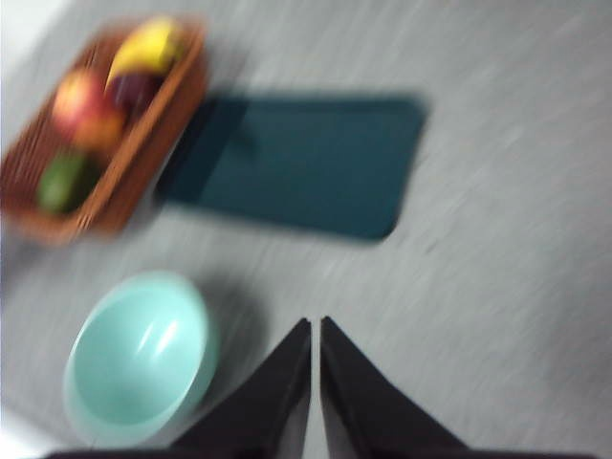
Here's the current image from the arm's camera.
Please report the distance between the lens and the spot at pixel x=149, y=140. No need to be exact.
About 45 centimeters.
Tell me how far it is between the spot at pixel x=233, y=320 and the bowl at x=140, y=356. No need to be exact.
About 9 centimeters.
Tell me how far into the scene the bowl at x=140, y=356 sits, measured from the camera. No need to be exact.
About 37 centimeters.
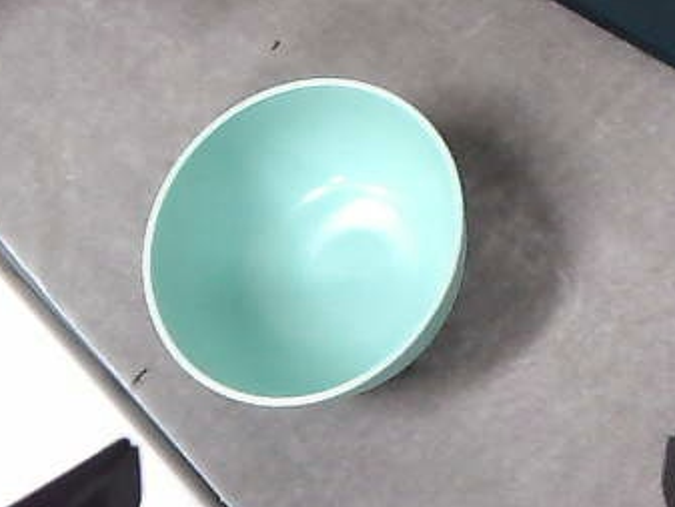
Please report the distance between the lens and the spot at pixel x=573, y=163. No need to be exact.
About 34 centimeters.
Tell me how far it is between the teal bowl at x=305, y=241 and the spot at pixel x=135, y=399. No need to be exact.
About 10 centimeters.
Tell me how far into the scene the teal bowl at x=305, y=241 sits, measured from the camera. No need to be exact.
About 37 centimeters.
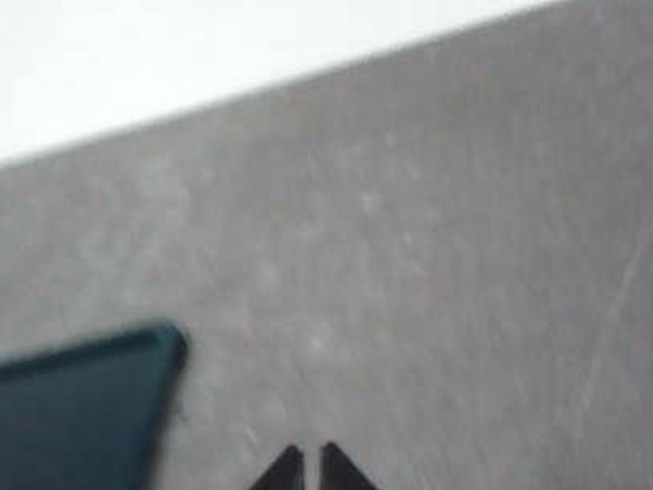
Please report the distance between the lens and the spot at pixel x=33, y=381. No need to be exact.
About 40 centimeters.
Tell me how far it is between the spot at pixel x=33, y=381 and the spot at pixel x=350, y=42. No need to be exact.
About 44 centimeters.
Tell me how far into the scene the spot at pixel x=560, y=323 sits, measured from the camera. No need to be exact.
About 32 centimeters.
